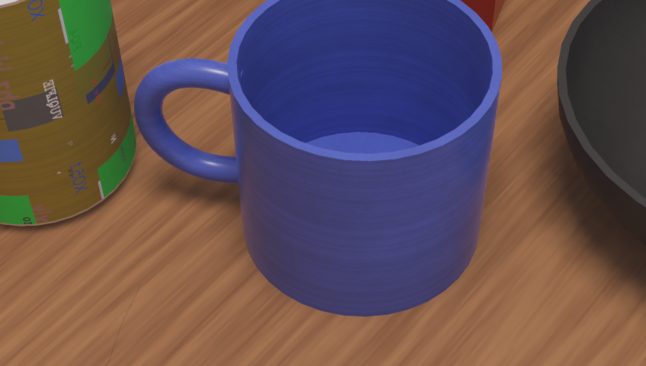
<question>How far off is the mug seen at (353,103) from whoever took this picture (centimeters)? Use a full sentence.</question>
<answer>The picture puts the mug seen at (353,103) at a depth of 44.7 cm.</answer>
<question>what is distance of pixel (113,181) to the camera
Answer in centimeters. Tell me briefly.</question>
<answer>Along the camera's viewing axis, pixel (113,181) is 43.7 cm out.</answer>
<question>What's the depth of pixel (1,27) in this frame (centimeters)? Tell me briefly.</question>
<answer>The range from the camera to pixel (1,27) is 35.9 cm.</answer>
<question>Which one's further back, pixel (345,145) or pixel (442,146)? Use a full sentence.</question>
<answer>Of pixel (345,145) and pixel (442,146), the more remote from the camera is pixel (345,145).</answer>
